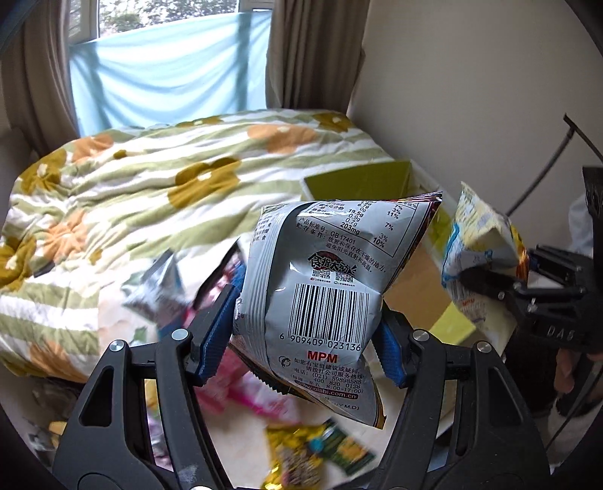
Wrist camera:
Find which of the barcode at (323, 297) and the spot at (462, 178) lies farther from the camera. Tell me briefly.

I think the spot at (462, 178).

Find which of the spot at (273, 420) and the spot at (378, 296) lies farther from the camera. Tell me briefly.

I think the spot at (273, 420).

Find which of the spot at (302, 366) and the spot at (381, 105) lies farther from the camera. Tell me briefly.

I think the spot at (381, 105).

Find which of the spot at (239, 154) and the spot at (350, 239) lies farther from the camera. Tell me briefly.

I think the spot at (239, 154).

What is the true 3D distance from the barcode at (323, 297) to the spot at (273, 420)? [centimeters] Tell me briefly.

Straight line: 27.4 centimetres.

